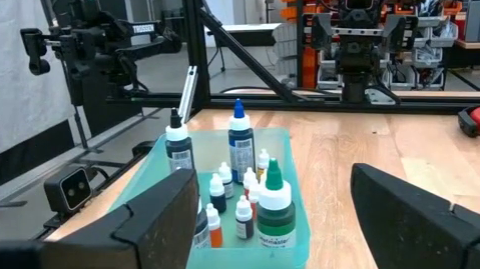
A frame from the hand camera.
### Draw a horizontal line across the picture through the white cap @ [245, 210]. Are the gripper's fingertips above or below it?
Above.

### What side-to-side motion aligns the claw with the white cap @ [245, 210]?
Left by 11 mm.

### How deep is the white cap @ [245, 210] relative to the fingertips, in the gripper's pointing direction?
201 mm.

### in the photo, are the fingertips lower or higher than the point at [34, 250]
Higher.

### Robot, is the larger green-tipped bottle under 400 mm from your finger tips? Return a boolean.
True

